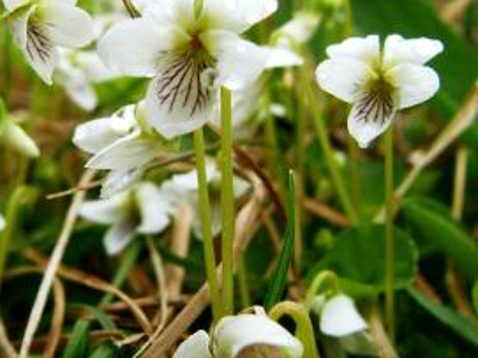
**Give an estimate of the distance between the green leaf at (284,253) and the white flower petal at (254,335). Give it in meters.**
~0.016 m

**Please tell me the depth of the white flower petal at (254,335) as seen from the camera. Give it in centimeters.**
~11.8 cm

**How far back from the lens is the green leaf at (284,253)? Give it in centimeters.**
~13.3 cm

